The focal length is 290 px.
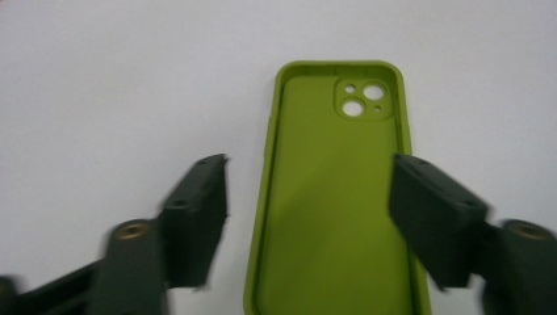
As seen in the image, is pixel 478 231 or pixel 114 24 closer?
pixel 478 231

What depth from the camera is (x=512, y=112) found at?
164 millimetres

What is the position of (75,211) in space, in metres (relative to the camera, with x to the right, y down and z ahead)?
(-0.118, 0.031, 0.164)

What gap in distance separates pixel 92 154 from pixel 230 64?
0.359 feet

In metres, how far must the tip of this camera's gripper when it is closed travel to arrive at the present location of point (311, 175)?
0.046

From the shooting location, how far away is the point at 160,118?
0.190 m

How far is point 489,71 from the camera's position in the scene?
17.9 centimetres

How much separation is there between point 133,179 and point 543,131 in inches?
9.25

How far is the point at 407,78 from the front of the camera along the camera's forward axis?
0.183 m

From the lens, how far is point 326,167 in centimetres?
16.0

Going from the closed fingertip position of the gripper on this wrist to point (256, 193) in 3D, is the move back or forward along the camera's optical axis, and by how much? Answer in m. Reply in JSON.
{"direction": "forward", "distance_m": 0.043}

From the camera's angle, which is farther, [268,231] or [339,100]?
[339,100]

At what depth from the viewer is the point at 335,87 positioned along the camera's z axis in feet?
0.606

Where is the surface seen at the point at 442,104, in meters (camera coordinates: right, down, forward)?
(0.098, -0.032, 0.171)

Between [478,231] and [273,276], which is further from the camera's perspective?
[273,276]

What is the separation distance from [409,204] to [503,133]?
0.116m

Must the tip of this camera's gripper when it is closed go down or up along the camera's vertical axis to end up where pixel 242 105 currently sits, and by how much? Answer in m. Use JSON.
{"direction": "up", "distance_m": 0.041}

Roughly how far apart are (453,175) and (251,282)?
0.118 meters

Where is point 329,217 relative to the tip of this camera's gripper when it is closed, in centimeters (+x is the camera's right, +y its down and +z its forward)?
(1.6, 2.3, 3.3)

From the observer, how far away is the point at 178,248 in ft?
0.223

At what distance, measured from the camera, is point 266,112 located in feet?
0.598

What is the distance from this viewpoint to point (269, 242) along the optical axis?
144mm

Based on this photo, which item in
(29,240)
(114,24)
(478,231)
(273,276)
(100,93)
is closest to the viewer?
(478,231)

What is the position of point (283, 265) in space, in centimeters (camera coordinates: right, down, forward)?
(0.2, 5.2, 13.7)

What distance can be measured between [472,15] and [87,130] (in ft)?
0.925

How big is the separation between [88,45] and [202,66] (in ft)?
0.362

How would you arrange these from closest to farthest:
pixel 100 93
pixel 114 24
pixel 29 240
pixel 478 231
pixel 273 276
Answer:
pixel 478 231 < pixel 273 276 < pixel 29 240 < pixel 100 93 < pixel 114 24
